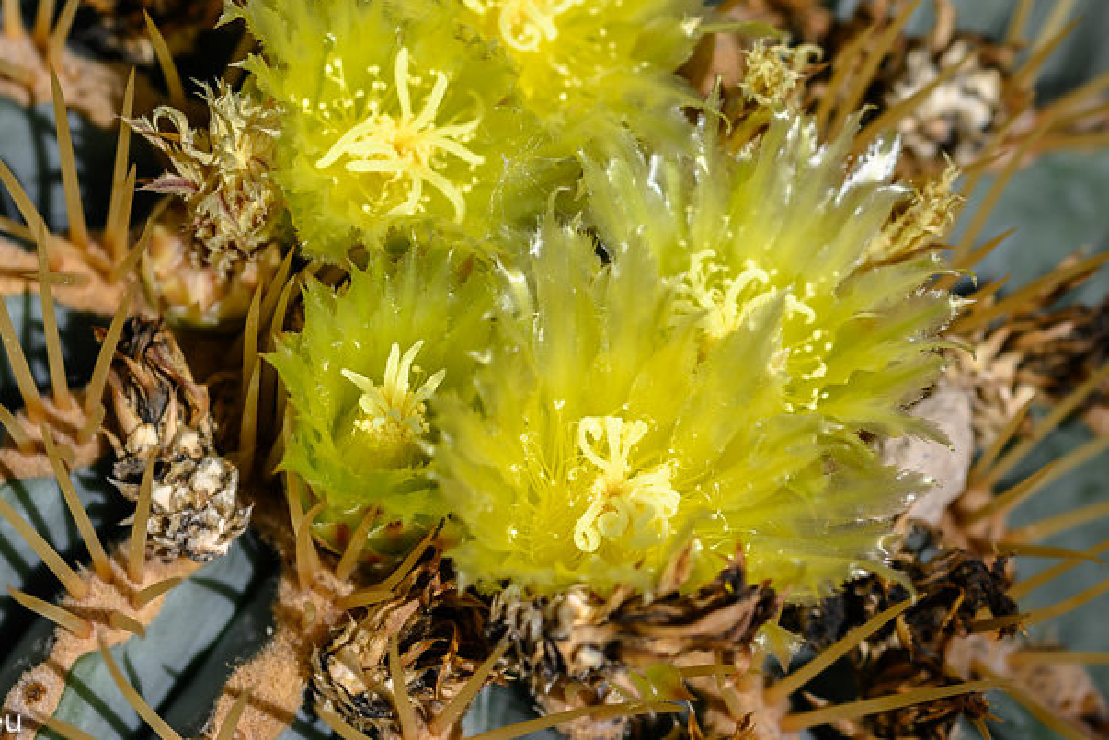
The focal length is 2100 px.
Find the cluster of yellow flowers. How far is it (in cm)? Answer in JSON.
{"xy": [572, 223], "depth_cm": 18.6}
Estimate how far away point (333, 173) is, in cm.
18.7
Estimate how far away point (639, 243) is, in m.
0.183
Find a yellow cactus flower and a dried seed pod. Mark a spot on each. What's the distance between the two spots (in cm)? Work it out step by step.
Yellow cactus flower: at (642, 440), depth ≈ 18.2 cm
Dried seed pod: at (171, 446), depth ≈ 18.6 cm
Gap in the image plane ≈ 4.2 cm
Depth gap = 18.6 − 18.2 = 0.4 cm
Straight-line distance = √(gap in the image plane² + depth gap²) = √(4.2² + 0.4²) = 4.2 cm
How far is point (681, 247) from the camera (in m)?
0.190
